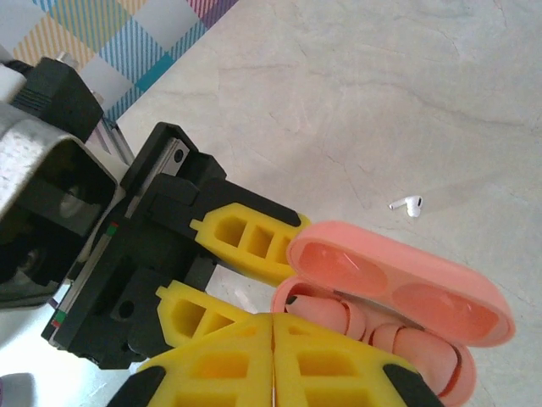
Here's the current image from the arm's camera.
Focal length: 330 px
Should the hand be moved left or right to match up with the white earbud @ (415,203)?
=> right
tcp to the white earbud @ (415,203) along the approach axis, how far
=> 9.6 in
